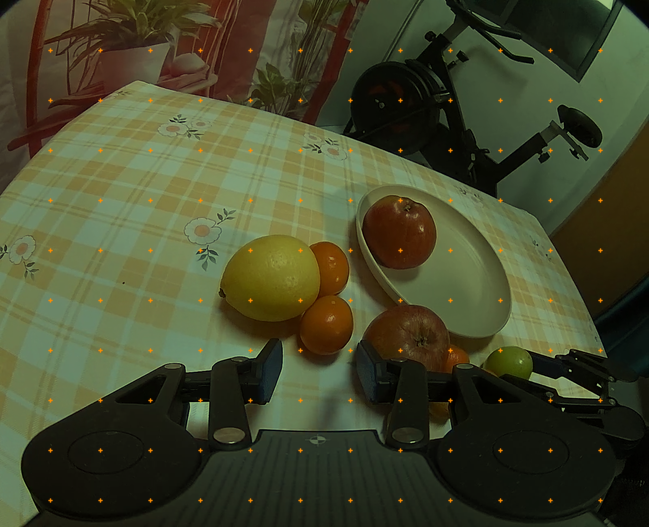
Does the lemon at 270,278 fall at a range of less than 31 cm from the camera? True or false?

True

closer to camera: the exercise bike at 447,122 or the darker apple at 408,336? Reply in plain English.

It's the darker apple.

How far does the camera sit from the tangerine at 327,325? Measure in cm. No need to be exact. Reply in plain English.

Approximately 19 cm.

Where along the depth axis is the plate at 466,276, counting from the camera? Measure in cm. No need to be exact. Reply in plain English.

It's roughly 32 cm from the lens.

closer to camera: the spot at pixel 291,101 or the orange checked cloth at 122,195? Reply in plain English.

It looks like the orange checked cloth at 122,195 is nearer.

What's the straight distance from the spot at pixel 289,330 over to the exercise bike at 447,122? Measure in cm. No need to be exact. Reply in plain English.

Best guess: 130 cm.

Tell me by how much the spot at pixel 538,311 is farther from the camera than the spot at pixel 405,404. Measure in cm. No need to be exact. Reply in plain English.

It's 27 cm deeper.

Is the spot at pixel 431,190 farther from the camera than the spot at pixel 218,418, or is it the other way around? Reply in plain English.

That's the spot at pixel 431,190.

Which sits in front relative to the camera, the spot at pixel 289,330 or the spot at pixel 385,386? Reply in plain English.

The spot at pixel 385,386 sits closer.

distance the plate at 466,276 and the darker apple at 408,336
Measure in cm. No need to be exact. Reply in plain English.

That's roughly 19 cm.

